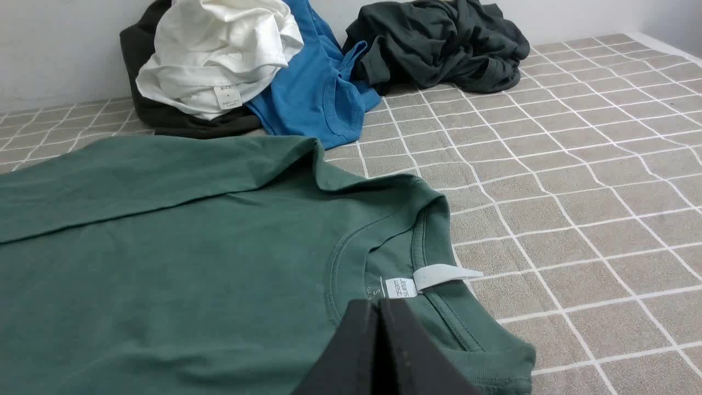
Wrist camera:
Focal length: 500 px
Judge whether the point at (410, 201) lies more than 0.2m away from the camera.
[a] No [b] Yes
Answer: [b]
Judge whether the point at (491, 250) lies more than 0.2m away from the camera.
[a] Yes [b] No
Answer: [a]
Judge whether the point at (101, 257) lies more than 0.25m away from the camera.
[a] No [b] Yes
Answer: [b]
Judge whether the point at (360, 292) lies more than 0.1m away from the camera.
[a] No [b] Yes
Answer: [b]
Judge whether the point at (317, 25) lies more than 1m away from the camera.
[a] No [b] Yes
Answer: [a]
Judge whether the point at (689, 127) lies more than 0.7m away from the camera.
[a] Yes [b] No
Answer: [b]
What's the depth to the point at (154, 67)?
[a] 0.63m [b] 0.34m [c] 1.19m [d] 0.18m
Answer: [a]
